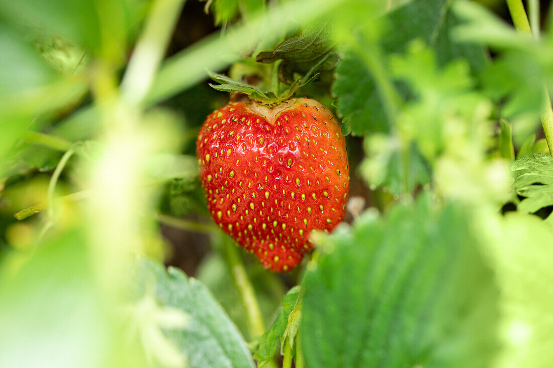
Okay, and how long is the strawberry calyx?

I'd guess 1.0 inches.

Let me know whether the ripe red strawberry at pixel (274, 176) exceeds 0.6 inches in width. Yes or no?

Yes

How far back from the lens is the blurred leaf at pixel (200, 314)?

The camera is 4.4 inches from the blurred leaf at pixel (200, 314).

